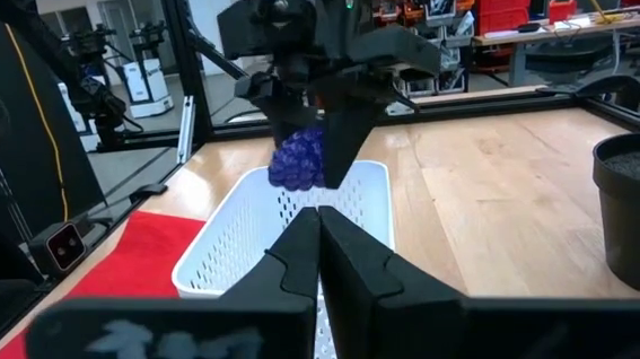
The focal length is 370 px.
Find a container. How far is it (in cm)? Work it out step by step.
Position in the image: (615, 152)
Edges: (616, 137), (616, 274)
Apparent span = 274 - 137 = 137 px
Physical span ≈ 11.4 cm
Depth = focal length × physical span / apparent span = 370 × 11.4 / 137 = 30.8 cm
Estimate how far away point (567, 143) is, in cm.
51.8
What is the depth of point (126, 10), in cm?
422.0
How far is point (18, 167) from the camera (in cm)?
210.0
